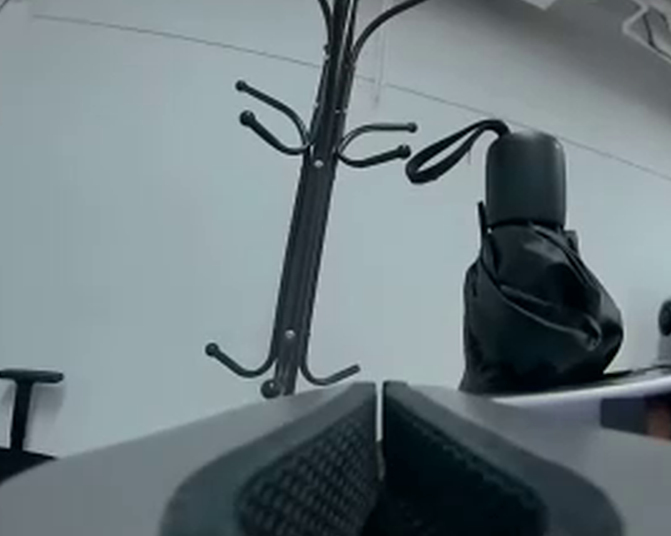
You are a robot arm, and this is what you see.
Input: Let me check the distance from the coat stand located at x=309, y=204 to the umbrella located at x=532, y=294. Give it in m. Roughly is fine.
Output: ~0.4 metres.
Input: Depth reading at the coat stand located at x=309, y=204? Give it in m. Roughly is fine.
Output: ~0.5 metres.
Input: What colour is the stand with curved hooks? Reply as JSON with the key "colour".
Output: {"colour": "black"}
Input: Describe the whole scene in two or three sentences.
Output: The view looks across a surface in a room with a pale wall, with a tall stand with curved hooks in the background. A folded umbrella with a wrist strap stands upright on the right, and part of a chair with an armrest shows at the left edge. Two gripper fingers with textured inner pads reach in from the bottom.
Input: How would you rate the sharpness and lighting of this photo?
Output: The photo is somewhat soft and low in detail, with dim, cool-toned lighting.
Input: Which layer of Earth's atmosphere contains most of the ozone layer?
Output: The stratosphere
